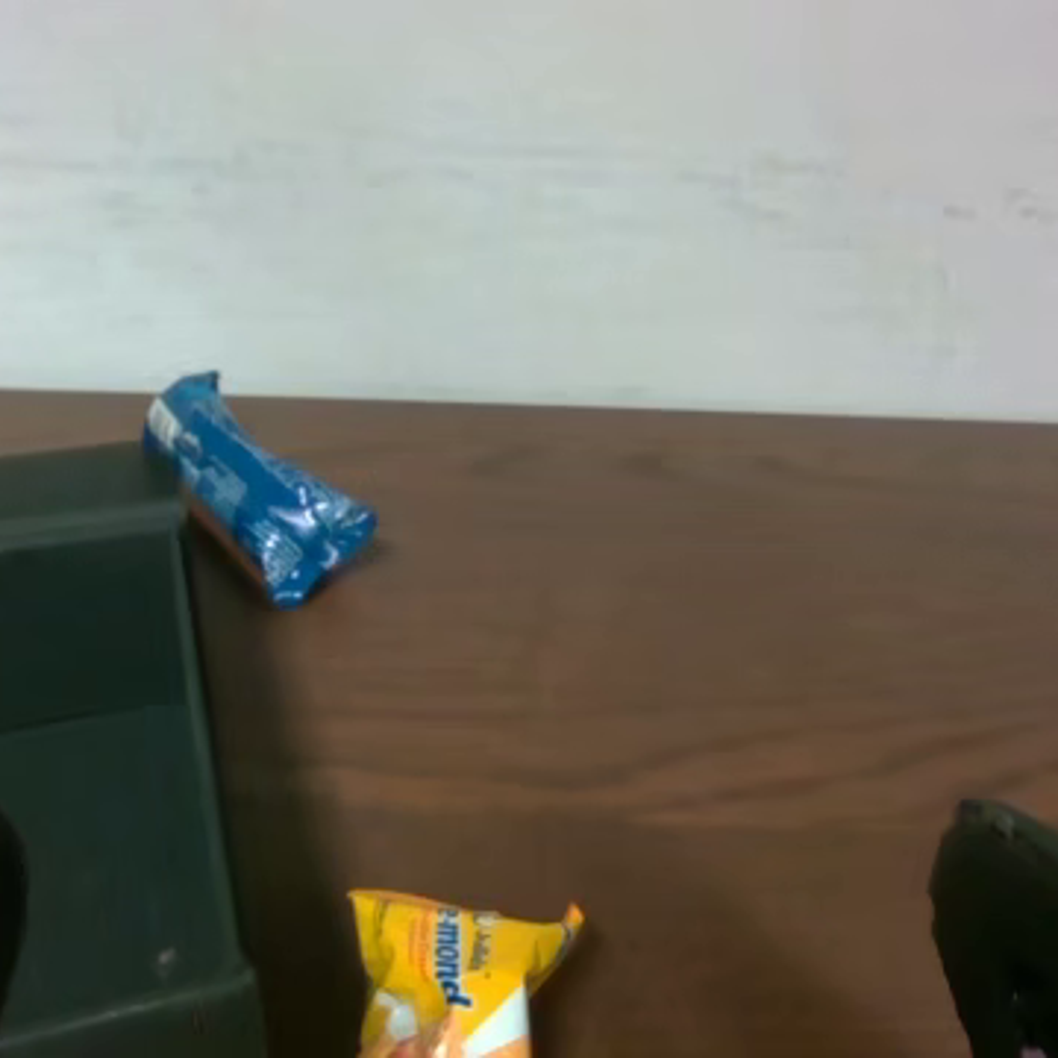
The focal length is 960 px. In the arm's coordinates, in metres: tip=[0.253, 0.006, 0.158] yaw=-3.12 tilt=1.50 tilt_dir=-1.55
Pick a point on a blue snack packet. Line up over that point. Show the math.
Blue snack packet: pixel (292, 527)
Going straight down, the gripper lands: below the image
Gap right in the image ≈ -0.077 m
Gap up in the image ≈ 0.304 m
Image right, in the arm's axes = (cos(yaw), sin(yaw)) = (cos(-3.12), sin(-3.12)) = (-1.000, -0.022)
Image up, in the arm's axes = (-sin(yaw), cos(yaw)) = (0.022, -1.000)
Move = gap right * image right + gap up * image up = -0.077 * (-1.000, -0.022) + 0.304 * (0.022, -1.000) = (0.084, -0.302) m
Goal = tip + move = (0.253, 0.006) + (0.084, -0.302) = (0.337, -0.296) m
Distance to move = sqrt(0.084^2 + (-0.302)^2) = 0.313 m
Lined up before moving (within 0.02 m)? 0.313 >= 0.02, so no
